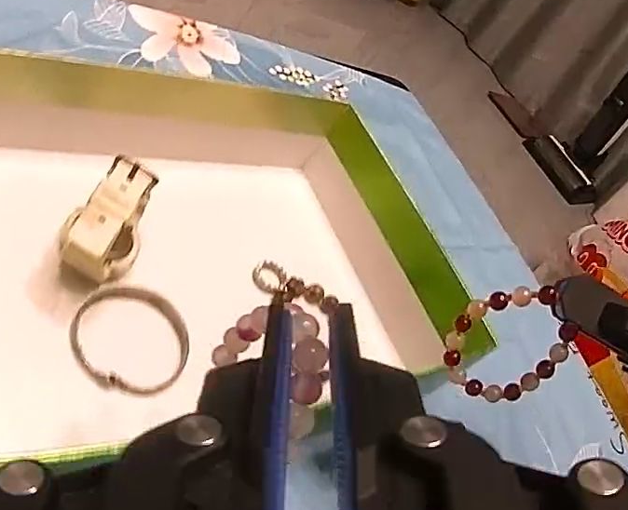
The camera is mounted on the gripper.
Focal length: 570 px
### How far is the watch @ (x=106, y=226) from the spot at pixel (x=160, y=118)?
112 millimeters.

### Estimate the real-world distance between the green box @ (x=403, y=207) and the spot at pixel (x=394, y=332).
84 millimeters.

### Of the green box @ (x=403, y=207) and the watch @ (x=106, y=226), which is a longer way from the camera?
The green box.

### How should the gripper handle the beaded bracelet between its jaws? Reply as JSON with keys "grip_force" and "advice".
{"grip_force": "low", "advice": "Hold the beads gently and lift slowly so the strand doesn't snag or slip."}

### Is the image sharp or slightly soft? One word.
Soft

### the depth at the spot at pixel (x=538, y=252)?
1618 millimeters.

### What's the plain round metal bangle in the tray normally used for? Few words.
Worn on the wrist as jewelry

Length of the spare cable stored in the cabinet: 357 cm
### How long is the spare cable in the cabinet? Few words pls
357 cm

